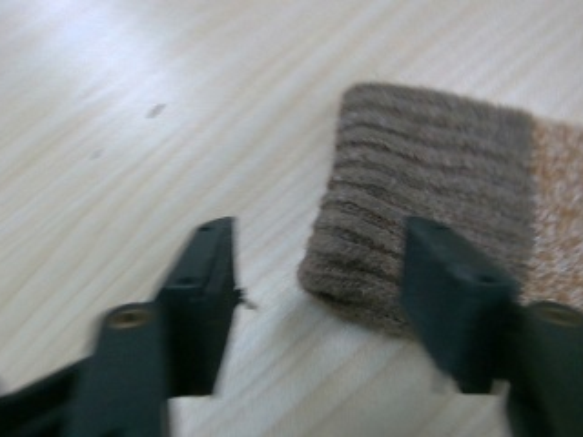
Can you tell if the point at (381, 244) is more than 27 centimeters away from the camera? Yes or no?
no
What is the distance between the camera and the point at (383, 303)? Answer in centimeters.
Approximately 12.9 centimeters.
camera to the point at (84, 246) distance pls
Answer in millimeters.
That's 161 millimeters.
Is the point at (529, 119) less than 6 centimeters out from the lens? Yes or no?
no
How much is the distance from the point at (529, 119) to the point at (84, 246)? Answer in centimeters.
Around 17.8 centimeters, point to point.
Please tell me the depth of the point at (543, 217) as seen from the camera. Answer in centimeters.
That's 13.3 centimeters.
